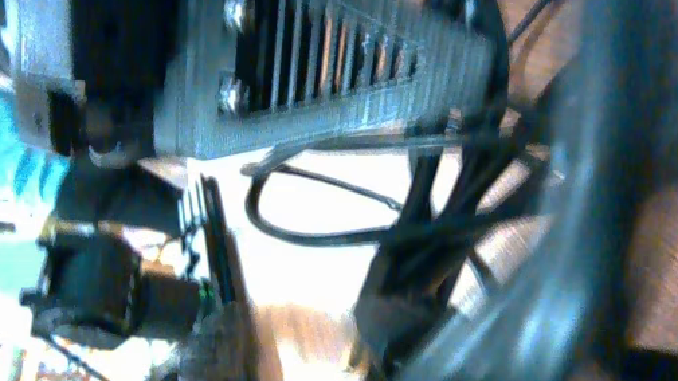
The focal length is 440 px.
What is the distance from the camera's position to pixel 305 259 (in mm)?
374

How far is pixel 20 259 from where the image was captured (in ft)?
1.06

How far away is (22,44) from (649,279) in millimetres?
233

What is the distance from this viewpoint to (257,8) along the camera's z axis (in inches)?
3.96

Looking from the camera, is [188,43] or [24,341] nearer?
[188,43]

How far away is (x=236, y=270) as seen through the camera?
0.46m

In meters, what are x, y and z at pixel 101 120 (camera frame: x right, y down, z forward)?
(-0.058, -0.017, 0.105)

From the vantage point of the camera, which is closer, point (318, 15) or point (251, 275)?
point (318, 15)

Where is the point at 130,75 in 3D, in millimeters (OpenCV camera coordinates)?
(-50, -27, 102)

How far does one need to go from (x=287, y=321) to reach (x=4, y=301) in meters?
0.21

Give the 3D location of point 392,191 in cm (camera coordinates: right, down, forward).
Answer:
(3.9, 0.0, 31.8)

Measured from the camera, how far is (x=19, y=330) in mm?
312

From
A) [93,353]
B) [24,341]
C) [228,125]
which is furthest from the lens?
[93,353]

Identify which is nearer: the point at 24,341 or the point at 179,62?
the point at 179,62

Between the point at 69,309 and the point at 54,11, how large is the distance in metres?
0.31

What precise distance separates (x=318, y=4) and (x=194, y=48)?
3.2 centimetres

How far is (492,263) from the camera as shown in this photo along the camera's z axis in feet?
0.80

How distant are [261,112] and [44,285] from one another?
0.31 metres

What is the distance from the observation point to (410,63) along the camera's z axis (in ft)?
0.34

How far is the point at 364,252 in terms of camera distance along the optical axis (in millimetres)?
323

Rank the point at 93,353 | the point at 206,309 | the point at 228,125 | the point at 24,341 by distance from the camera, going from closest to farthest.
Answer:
the point at 228,125, the point at 24,341, the point at 93,353, the point at 206,309

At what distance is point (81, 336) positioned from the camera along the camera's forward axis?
335 millimetres

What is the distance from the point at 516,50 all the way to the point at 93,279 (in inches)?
13.92
